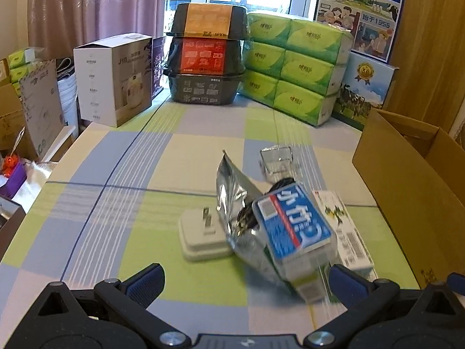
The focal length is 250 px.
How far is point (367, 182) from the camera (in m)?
0.441
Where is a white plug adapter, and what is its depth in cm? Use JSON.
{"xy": [201, 233], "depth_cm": 28.1}
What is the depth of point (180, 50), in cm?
49.6
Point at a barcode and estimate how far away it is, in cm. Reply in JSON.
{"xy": [346, 233], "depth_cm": 27.1}
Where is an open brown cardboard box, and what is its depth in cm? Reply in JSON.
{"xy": [422, 199], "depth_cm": 29.4}
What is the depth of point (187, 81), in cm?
54.5
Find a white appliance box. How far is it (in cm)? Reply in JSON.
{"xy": [113, 79], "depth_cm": 40.3}
